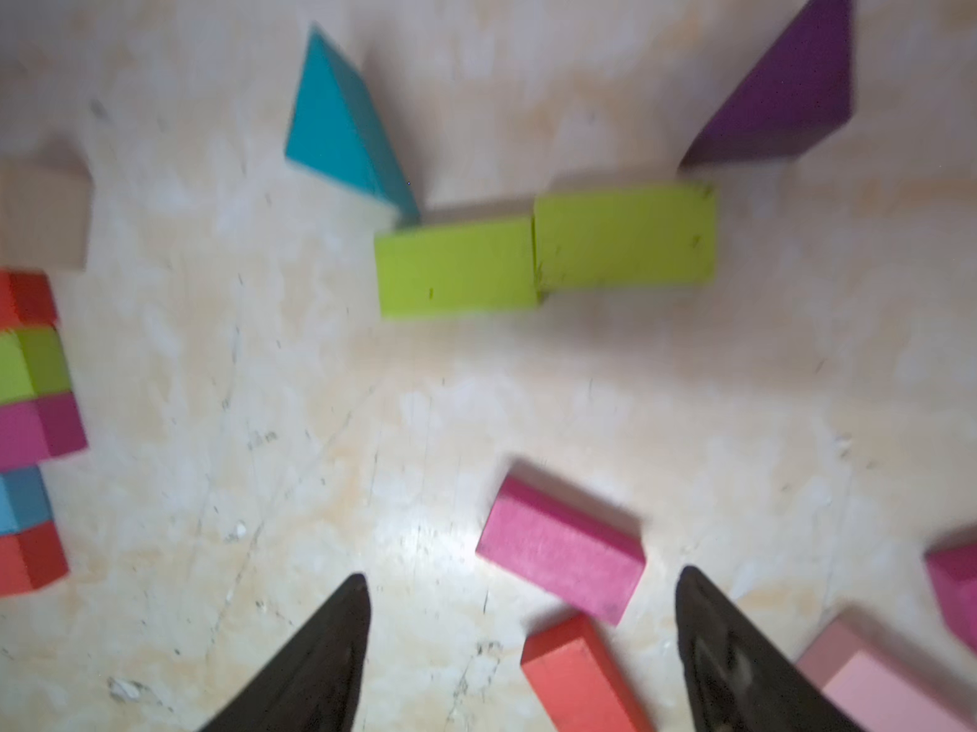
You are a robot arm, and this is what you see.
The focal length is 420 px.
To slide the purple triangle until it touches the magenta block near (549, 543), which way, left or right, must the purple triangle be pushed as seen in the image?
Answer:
left
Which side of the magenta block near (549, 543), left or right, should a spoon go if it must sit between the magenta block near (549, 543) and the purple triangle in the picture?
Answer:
right
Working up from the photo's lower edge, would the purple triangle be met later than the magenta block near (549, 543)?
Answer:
yes
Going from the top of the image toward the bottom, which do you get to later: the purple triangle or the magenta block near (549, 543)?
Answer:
the magenta block
